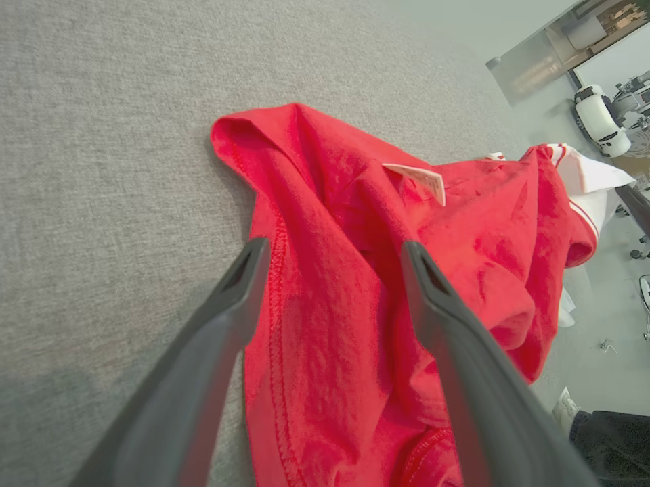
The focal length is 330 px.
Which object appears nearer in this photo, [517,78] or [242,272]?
[242,272]

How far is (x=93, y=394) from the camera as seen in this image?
0.099m

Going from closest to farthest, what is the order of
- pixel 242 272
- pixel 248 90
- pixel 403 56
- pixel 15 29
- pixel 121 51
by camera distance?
pixel 242 272
pixel 15 29
pixel 121 51
pixel 248 90
pixel 403 56

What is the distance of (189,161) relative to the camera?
0.455 feet

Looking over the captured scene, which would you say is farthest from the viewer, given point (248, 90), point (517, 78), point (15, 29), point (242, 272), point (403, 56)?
point (517, 78)

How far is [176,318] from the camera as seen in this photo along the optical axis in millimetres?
118

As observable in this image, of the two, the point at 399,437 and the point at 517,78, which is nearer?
the point at 399,437

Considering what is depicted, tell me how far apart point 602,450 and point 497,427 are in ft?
3.186

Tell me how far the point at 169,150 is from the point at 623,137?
12.854 ft

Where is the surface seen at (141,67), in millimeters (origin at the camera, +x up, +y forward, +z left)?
(77, 139, 80)

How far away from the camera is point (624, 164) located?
10.099 ft

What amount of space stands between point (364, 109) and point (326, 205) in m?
0.114

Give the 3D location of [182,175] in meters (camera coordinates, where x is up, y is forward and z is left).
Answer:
(0.028, 0.135, 0.059)

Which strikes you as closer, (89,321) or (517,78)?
(89,321)

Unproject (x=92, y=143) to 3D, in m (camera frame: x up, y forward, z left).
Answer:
(0.037, 0.118, 0.085)

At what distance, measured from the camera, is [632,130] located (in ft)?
9.929

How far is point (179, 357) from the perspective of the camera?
0.066m

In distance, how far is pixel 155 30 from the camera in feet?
0.493

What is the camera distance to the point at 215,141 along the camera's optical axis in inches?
5.64

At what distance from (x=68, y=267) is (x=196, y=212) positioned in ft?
0.154

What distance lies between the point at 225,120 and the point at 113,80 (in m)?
0.046

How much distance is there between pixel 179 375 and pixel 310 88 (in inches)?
7.38

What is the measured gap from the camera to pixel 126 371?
0.105 m
